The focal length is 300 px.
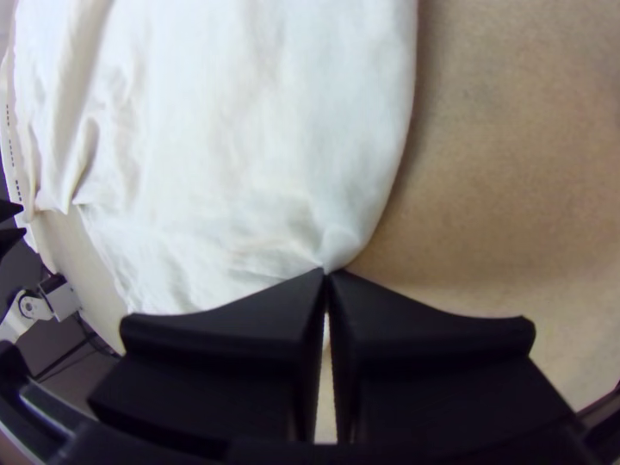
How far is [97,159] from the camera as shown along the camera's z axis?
15.7 centimetres

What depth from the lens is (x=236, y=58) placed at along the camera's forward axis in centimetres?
9.0

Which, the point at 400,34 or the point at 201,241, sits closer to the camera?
the point at 400,34

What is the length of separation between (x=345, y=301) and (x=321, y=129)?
5.4cm

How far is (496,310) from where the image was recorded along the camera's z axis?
9.3 cm

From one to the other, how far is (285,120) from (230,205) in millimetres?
43

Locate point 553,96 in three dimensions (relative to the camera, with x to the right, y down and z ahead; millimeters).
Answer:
(70, -37, 57)

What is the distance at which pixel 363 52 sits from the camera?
72 mm

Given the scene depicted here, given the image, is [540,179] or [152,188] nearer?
[540,179]

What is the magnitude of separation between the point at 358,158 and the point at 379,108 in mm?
17

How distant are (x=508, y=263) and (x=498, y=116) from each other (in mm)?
49

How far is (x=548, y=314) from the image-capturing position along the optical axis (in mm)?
84

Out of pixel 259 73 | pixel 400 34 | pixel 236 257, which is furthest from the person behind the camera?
pixel 236 257

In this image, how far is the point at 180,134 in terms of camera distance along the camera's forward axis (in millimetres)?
117

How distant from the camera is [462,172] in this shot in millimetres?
80

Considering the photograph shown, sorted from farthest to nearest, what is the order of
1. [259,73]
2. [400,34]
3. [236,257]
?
[236,257], [259,73], [400,34]

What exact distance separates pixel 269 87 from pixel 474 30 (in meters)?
0.07

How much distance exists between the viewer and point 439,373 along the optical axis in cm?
3.9

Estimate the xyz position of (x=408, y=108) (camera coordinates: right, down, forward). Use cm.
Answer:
(2.8, -3.5, 7.6)

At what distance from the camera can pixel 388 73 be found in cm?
7.2

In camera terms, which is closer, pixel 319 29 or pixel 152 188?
pixel 319 29

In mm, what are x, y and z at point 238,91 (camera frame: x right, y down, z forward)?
(-26, -50, 96)
